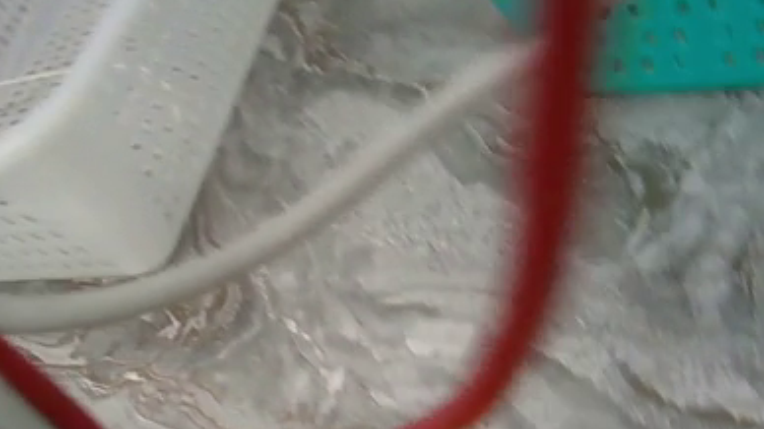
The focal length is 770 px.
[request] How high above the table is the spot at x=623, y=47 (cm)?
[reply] 3.2 centimetres
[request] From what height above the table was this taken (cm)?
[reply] 20.5 centimetres
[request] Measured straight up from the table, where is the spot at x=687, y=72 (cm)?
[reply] 1.6 centimetres
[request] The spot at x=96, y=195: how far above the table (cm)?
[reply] 5.8 centimetres
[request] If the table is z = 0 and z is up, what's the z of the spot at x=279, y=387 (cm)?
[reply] 0.0 centimetres
